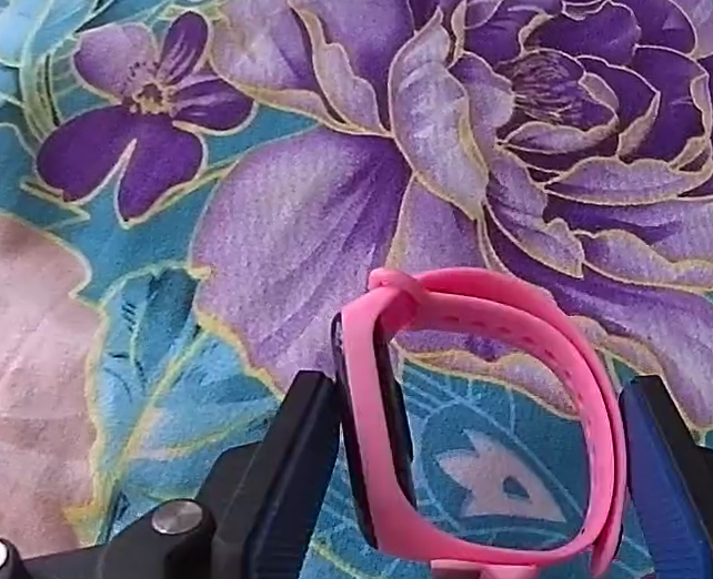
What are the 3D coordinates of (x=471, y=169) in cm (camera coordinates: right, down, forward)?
(3.1, -3.3, 18.2)

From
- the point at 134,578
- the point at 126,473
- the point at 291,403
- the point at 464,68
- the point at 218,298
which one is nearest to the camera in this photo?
the point at 134,578

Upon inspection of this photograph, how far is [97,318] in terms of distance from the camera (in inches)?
6.62

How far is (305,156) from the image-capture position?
0.185 meters

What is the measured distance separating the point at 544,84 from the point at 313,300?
9.7cm

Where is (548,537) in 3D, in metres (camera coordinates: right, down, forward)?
(0.040, 0.056, 0.140)

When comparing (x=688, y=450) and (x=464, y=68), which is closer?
(x=688, y=450)

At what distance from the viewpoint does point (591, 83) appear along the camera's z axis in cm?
19.6

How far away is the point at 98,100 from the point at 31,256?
0.053 m

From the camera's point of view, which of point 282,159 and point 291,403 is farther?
point 282,159

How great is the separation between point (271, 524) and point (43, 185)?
0.143 m

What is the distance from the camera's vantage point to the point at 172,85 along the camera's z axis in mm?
197

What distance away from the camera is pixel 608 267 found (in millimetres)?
170

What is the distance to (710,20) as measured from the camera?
205 millimetres

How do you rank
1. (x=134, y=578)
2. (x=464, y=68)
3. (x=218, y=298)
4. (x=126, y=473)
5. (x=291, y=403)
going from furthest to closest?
(x=464, y=68)
(x=218, y=298)
(x=126, y=473)
(x=291, y=403)
(x=134, y=578)

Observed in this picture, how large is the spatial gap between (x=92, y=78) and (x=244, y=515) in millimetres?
162

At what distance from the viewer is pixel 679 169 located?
18.2 centimetres

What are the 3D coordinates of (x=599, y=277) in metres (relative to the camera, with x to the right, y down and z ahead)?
(0.062, -0.002, 0.169)

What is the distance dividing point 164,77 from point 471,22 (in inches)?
3.95

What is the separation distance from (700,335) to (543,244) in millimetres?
48

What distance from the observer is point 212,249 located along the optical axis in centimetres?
17.6

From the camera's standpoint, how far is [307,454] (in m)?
0.100

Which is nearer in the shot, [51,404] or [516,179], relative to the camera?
[51,404]
